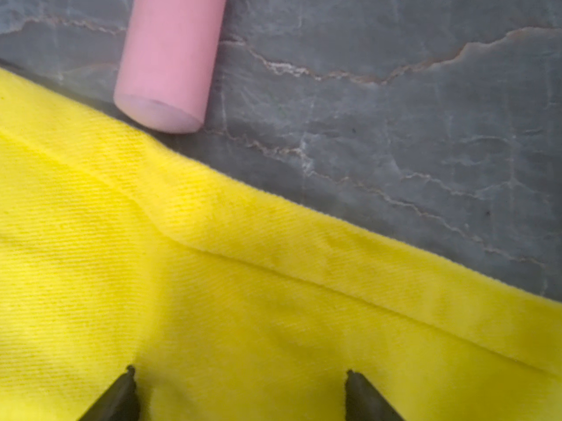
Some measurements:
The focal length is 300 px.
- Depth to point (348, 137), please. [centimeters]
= 10.8
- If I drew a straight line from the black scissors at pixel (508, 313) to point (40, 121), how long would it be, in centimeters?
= no black scissors visible
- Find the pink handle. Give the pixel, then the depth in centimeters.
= (170, 49), 7.9 centimetres
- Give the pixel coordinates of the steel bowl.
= no steel bowl visible
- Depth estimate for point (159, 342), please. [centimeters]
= 8.7
